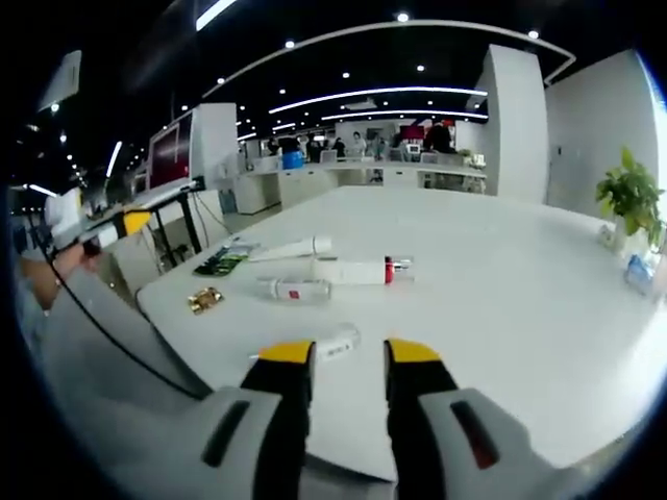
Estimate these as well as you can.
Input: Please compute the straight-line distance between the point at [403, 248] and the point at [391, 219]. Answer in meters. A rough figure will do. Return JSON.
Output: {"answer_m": 0.20}
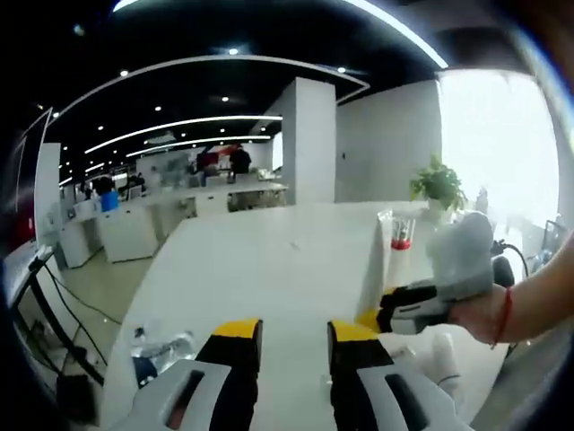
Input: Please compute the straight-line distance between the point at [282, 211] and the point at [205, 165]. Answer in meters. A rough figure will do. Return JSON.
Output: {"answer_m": 3.69}
